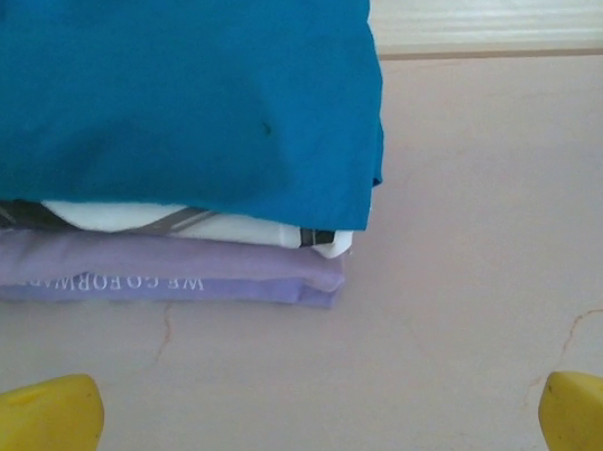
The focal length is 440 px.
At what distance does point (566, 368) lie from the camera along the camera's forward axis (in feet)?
0.69

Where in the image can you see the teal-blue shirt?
[166, 88]

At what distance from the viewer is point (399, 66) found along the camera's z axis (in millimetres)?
424

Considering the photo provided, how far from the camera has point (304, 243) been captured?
199mm

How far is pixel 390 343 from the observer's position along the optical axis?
0.734 feet

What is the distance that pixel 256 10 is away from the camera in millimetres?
234

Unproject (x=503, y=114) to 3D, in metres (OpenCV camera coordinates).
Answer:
(0.168, -0.092, 0.361)

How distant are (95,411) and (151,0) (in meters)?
0.21

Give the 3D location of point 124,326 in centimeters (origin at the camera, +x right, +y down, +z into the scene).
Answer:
(-9.5, 5.4, 23.7)

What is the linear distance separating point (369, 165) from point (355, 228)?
30 millimetres

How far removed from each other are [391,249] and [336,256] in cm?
7.1

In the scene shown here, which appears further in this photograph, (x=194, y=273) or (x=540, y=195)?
(x=540, y=195)

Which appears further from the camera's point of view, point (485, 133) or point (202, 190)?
point (485, 133)

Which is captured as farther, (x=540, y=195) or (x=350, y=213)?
(x=540, y=195)

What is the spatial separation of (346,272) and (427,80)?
236 mm

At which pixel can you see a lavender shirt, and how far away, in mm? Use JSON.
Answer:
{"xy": [155, 273], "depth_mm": 216}

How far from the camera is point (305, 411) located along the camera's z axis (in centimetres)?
20.2

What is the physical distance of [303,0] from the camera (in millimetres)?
244

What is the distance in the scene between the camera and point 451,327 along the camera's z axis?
22.8 centimetres
